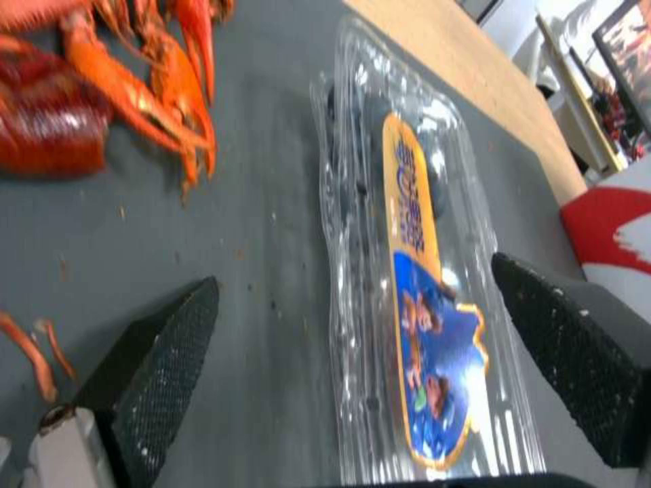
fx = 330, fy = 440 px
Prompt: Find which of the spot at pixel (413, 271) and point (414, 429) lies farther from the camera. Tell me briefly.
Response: That's the spot at pixel (413, 271).

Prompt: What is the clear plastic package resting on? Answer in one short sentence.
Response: The clear plastic package is resting on a dark grey surface.

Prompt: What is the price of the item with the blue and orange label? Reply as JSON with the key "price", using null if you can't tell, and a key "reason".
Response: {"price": null, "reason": "The photo doesn't show what it costs."}

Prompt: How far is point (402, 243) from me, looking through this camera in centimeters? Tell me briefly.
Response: Looks like 15.6 centimetres.

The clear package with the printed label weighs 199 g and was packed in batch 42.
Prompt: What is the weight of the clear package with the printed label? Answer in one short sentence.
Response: The clear package weighs 199 g.

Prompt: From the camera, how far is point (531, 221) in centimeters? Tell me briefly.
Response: 37.7 centimetres, roughly.

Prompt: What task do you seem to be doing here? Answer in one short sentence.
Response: I seem to be reaching to grasp the package that lies between my gripper fingers.

